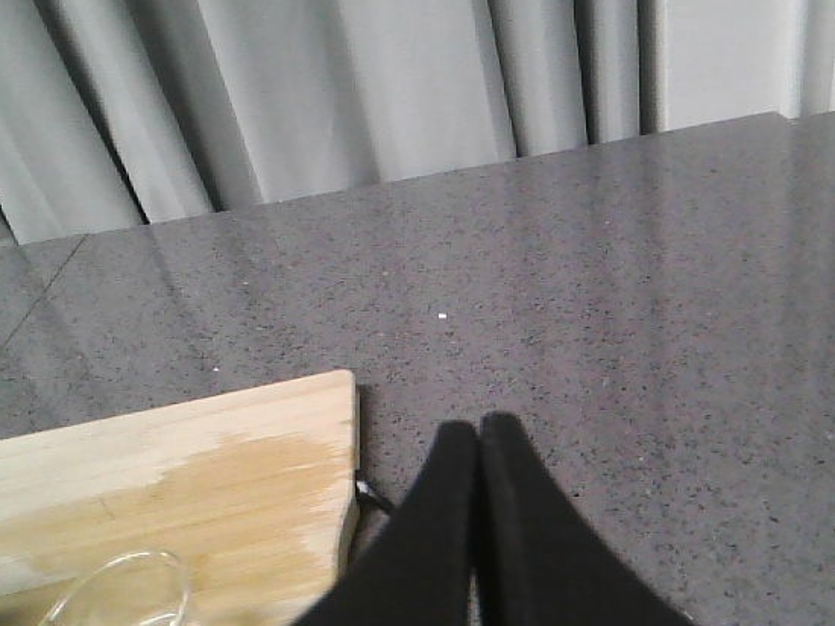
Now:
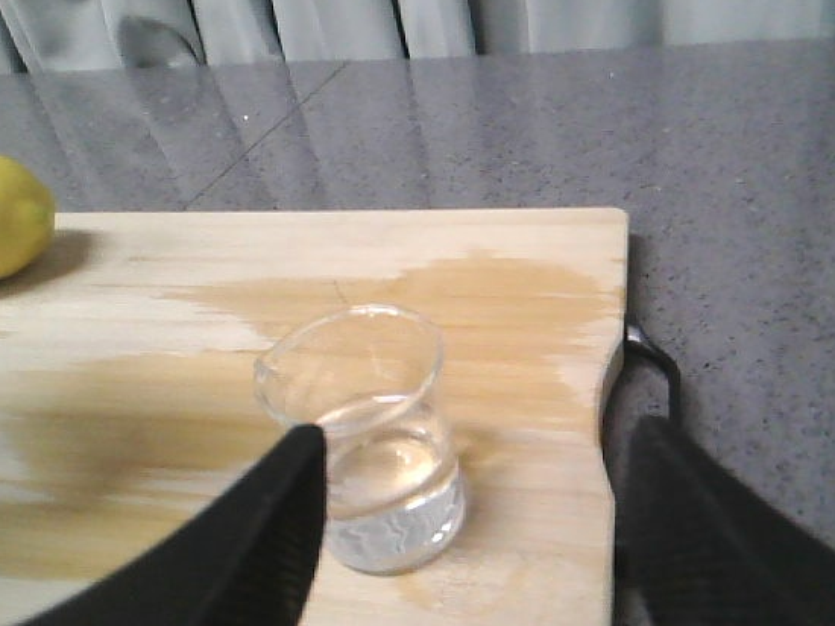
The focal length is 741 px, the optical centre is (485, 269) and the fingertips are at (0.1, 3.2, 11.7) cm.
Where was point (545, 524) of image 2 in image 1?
out of view
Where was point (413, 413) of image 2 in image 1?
out of view
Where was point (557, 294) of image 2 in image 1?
[300, 466]
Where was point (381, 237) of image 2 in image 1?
[139, 442]
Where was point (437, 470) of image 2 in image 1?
out of view
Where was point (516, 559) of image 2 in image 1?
out of view
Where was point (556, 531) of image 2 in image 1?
out of view
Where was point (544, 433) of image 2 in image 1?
[295, 602]
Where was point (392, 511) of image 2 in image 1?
out of view
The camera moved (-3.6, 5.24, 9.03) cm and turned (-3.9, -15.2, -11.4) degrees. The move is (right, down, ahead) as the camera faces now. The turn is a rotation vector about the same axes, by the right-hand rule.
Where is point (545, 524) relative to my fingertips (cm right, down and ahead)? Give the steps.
Match in image 1: out of view, so can't triangulate
Depth by eye ≈ 21.1 cm
Right of the camera = (x − centre x) × depth / focal length = (545 − 485) × 21.1 / 741 = 1.7 cm
Down from the camera = (y − centre y) × depth / focal length = (524 − 269) × 21.1 / 741 = 7.3 cm
Offset = (right, down, depth) − fingertips = (1.7, 7.3, 21.1) − (0.1, 3.2, 11.7) = (1.6, 4.1, 9.4) cm
Between the fingers? no
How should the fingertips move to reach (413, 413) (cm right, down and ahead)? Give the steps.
Match in image 1: out of view, so can't triangulate
Depth by eye ≈ 18.0 cm
Right of the camera = (x − centre x) × depth / focal length = (413 − 485) × 18.0 / 741 = -1.7 cm
Down from the camera = (y − centre y) × depth / focal length = (413 − 269) × 18.0 / 741 = 3.5 cm
Offset = (right, down, depth) − fingertips = (-1.7, 3.5, 18.0) − (0.1, 3.2, 11.7) = (-1.8, 0.3, 6.3) cm
Between the fingers? no
